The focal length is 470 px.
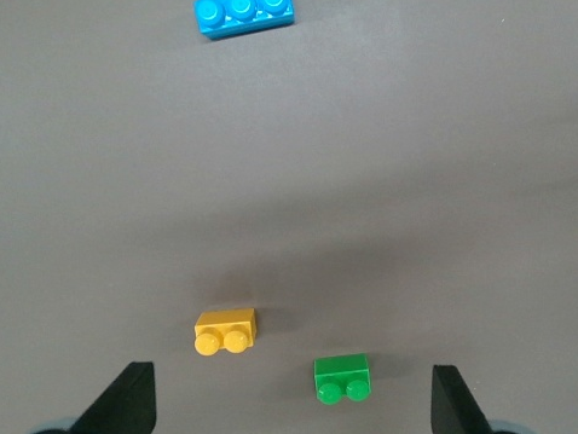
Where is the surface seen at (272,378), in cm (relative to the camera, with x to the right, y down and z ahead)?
(-1.9, 20.0, 59.0)

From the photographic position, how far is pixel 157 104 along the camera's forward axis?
0.517 meters

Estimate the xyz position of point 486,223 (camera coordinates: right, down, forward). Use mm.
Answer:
(233, 7, 535)

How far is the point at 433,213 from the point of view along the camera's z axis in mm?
535

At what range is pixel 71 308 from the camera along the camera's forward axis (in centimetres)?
57.6

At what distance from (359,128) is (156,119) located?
22.4cm

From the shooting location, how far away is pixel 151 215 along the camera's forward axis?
547 mm

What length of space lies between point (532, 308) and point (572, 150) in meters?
0.197

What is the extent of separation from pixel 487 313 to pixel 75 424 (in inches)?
20.79

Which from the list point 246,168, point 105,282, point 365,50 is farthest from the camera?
point 105,282

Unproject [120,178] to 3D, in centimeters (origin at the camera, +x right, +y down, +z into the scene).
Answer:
(-18.8, -4.4, 53.8)

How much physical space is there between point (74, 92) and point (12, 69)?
67mm

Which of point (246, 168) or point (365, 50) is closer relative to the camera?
point (365, 50)

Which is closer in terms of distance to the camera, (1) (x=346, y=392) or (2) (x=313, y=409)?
(1) (x=346, y=392)

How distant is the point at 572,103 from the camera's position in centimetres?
50.0

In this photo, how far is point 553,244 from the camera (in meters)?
0.539

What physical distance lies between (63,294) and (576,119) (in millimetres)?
628

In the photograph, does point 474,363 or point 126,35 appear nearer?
point 126,35

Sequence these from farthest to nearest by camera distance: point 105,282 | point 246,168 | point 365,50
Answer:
point 105,282
point 246,168
point 365,50

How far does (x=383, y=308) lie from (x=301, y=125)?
24.0cm

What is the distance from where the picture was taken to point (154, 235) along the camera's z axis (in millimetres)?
552

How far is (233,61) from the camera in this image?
1.653ft

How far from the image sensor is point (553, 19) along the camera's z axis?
1.577 ft
